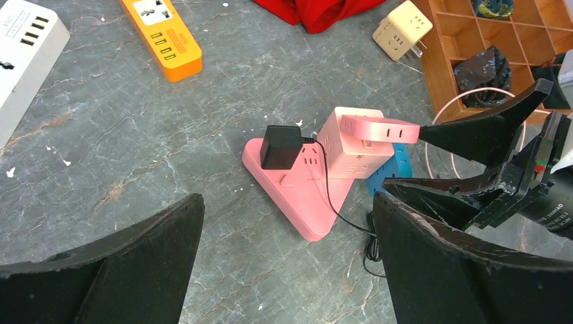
**If the adapter @ (x=158, y=23) got shoved toward the pink plastic socket block @ (x=295, y=185), would it move to the right from the camera's view?**
yes

**From which side of the photo should a sideways-moving cover start so that the adapter @ (x=158, y=23) stays visible longer than the pink plastic socket block @ (x=295, y=185), right or left?**
right

**If the photo is revealed on screen with a downward wipe, which of the adapter @ (x=158, y=23) or the pink plastic socket block @ (x=295, y=185) shows up first?**
the adapter

